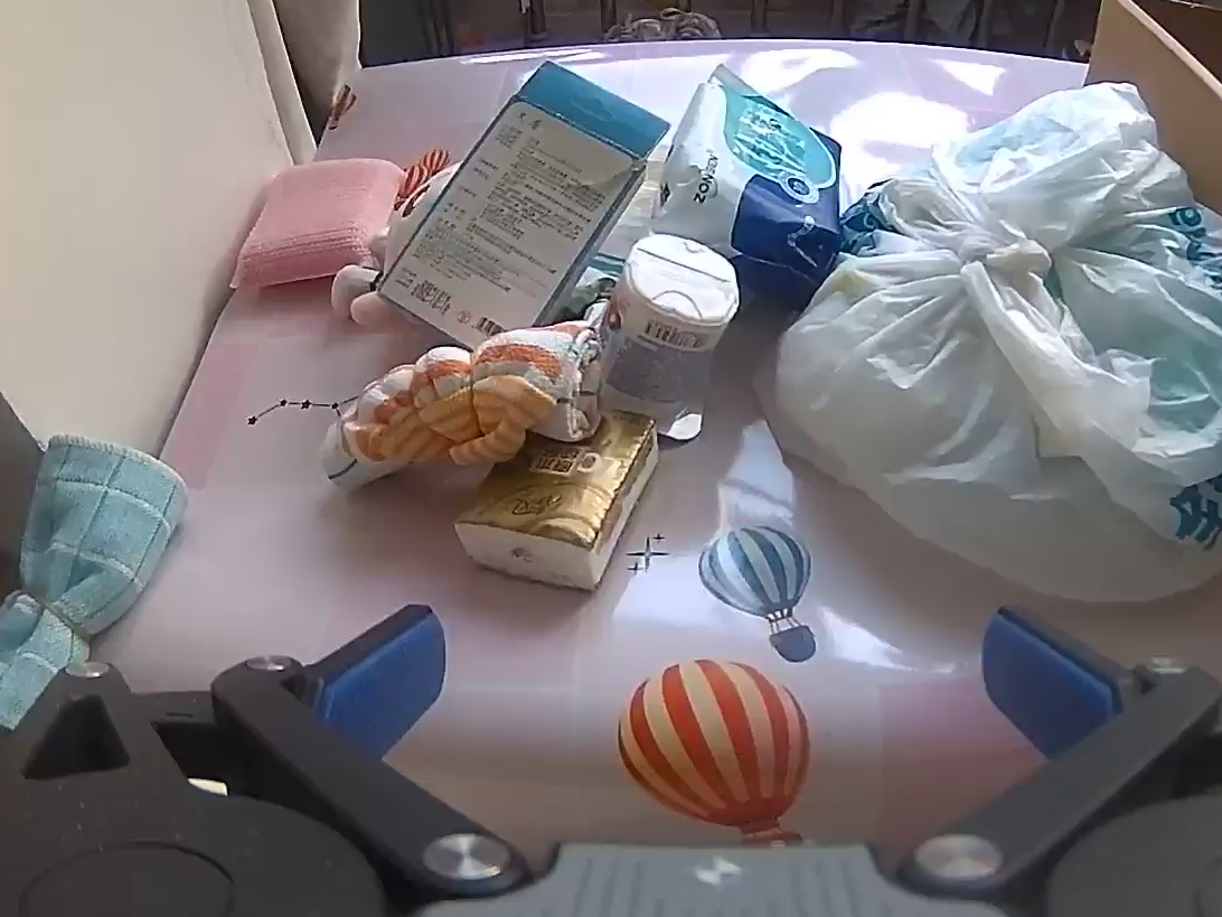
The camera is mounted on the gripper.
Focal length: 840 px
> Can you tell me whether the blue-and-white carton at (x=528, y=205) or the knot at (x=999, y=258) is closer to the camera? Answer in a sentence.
The blue-and-white carton at (x=528, y=205) and the knot at (x=999, y=258) differ in depth, and the closer of them is the knot.
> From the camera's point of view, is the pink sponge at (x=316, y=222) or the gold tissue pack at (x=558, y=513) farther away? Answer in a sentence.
Comparing how far the gold tissue pack at (x=558, y=513) and the pink sponge at (x=316, y=222) are from the camera, the farther is the pink sponge.
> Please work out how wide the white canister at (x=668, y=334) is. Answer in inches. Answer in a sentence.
The white canister at (x=668, y=334) has a width of 1.6 in.
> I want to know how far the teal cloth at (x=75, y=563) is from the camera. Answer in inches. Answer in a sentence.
The range from the camera to the teal cloth at (x=75, y=563) is 9.3 in.
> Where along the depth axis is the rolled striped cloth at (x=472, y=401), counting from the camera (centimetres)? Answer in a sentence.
From the viewpoint of this photo, the rolled striped cloth at (x=472, y=401) is 27.7 cm away.
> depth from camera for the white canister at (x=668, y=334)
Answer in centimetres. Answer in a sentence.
The white canister at (x=668, y=334) appears at a camera distance of 29.6 cm.
